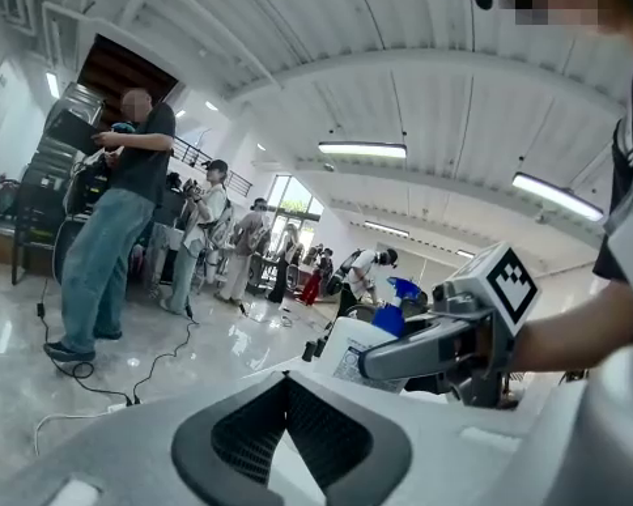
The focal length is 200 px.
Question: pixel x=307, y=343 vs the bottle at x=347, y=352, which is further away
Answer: Pixel x=307, y=343.

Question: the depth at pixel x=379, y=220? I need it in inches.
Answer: 194.2 in.

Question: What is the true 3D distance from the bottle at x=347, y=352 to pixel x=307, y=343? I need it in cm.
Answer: 70.1 cm.

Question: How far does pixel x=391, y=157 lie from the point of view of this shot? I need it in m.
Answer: 2.880 m.

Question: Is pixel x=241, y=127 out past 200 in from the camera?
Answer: No.

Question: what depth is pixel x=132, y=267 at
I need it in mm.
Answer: 1798 mm.

